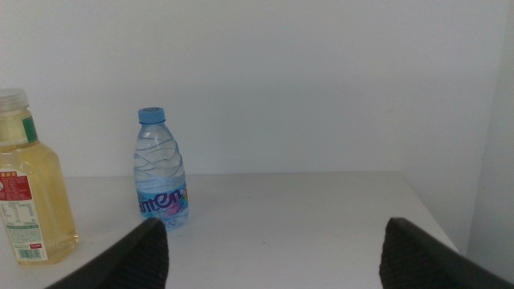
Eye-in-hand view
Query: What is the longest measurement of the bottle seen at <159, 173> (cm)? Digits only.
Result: 16.4
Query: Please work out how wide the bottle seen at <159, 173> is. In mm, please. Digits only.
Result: 62
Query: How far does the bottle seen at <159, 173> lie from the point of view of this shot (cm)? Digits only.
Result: 46.7
